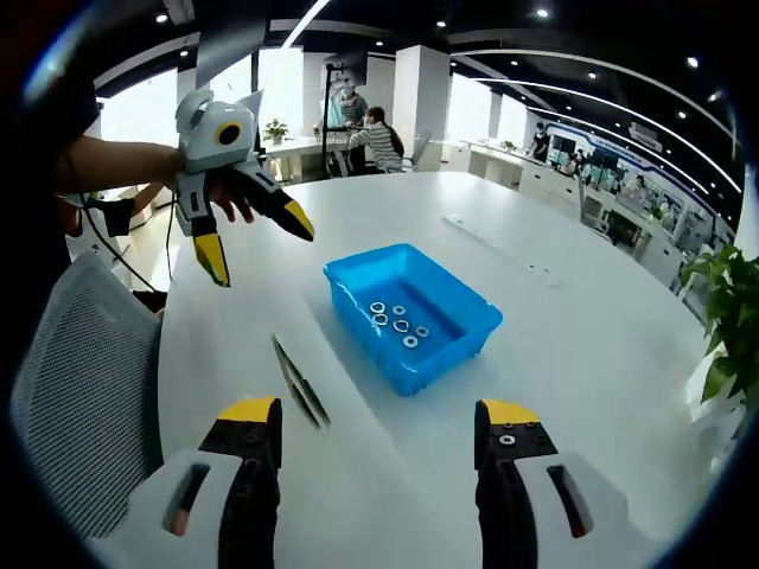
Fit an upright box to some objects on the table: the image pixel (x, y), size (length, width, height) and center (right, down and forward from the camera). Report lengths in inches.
- blue plastic bin: [415, 291], [6.8, 5.0, 2.2], [1.1, 1.0, 10.4] in

